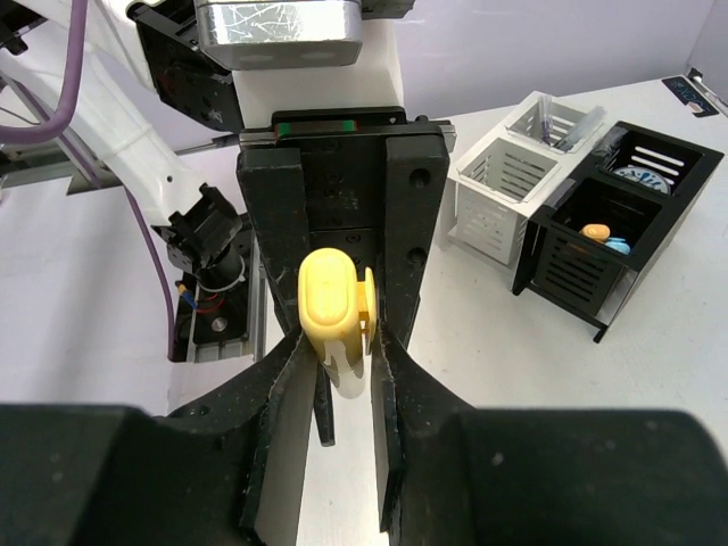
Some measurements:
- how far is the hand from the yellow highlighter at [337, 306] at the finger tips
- Approximately 0.048 m
